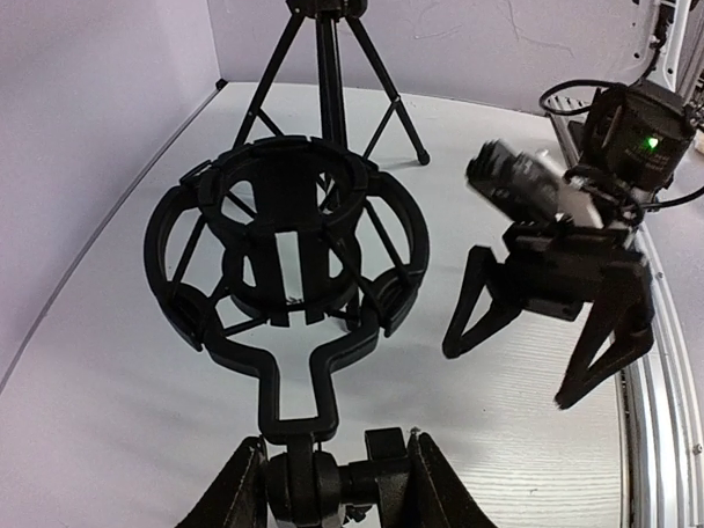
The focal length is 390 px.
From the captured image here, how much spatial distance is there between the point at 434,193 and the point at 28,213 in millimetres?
564

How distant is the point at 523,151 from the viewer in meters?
0.63

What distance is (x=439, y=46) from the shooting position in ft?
2.30

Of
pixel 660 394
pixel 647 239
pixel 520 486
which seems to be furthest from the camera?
pixel 647 239

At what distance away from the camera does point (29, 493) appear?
0.887 ft

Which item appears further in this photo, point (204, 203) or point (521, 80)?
point (521, 80)

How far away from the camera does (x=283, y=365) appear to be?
15.20 inches

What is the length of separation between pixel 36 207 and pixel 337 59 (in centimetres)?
42.9

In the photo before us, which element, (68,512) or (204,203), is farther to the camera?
(68,512)

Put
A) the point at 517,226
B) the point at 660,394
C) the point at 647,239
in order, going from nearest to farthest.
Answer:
the point at 517,226, the point at 660,394, the point at 647,239

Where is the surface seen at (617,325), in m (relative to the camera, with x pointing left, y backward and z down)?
(-0.154, -0.192, 0.037)

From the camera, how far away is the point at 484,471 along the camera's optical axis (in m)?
0.32

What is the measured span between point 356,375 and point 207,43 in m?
0.77

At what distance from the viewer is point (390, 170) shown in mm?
586

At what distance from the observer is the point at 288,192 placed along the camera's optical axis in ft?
0.46

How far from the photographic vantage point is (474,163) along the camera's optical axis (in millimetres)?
202

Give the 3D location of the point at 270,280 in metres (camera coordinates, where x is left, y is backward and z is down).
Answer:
(0.026, -0.123, 0.005)

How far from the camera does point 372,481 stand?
74 millimetres

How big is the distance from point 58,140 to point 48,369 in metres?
0.31

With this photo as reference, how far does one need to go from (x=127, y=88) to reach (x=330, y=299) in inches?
24.58

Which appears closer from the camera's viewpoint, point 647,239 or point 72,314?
point 72,314

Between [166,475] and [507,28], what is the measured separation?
2.887 feet

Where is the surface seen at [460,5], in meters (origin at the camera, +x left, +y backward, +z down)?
(-0.212, -0.624, -0.491)
